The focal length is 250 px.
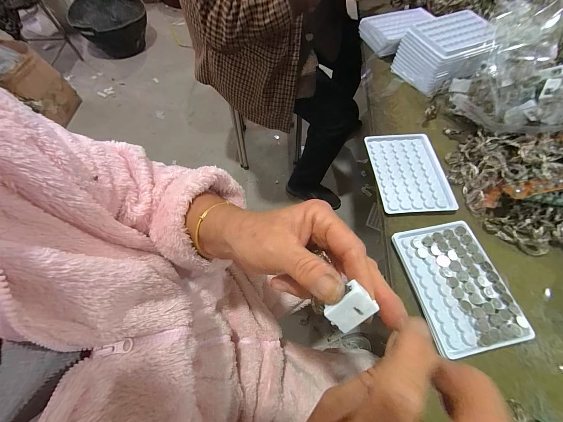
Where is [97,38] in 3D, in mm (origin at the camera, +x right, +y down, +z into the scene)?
(-1180, -1102, 1572)

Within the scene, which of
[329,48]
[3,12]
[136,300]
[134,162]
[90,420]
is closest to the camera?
[90,420]

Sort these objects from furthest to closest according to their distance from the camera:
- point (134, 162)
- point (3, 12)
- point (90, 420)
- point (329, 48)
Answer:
1. point (3, 12)
2. point (329, 48)
3. point (134, 162)
4. point (90, 420)

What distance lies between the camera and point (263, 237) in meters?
0.179

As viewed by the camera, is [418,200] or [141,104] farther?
[141,104]

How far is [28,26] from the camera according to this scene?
170.9 centimetres

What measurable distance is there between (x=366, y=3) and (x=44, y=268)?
2.451 ft

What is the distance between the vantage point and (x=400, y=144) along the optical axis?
0.368m

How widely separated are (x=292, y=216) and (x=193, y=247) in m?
0.136

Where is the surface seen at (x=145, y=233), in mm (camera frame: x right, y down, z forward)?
(-150, 25, 272)

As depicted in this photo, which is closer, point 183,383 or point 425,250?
point 183,383

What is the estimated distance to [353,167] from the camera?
48.88 inches

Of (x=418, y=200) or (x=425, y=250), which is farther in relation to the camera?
(x=418, y=200)

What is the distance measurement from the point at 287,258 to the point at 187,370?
0.498ft

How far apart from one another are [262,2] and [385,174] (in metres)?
0.396

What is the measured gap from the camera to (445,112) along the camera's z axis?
0.396m

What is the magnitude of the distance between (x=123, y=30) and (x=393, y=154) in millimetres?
1970

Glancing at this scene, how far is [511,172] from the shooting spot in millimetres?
299

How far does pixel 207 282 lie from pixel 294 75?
584 millimetres

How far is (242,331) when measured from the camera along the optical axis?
1.269ft

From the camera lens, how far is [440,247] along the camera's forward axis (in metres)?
0.282

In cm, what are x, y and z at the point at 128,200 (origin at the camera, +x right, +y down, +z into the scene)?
(-15.7, -1.0, 25.1)

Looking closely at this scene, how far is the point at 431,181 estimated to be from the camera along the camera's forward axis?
33.6cm
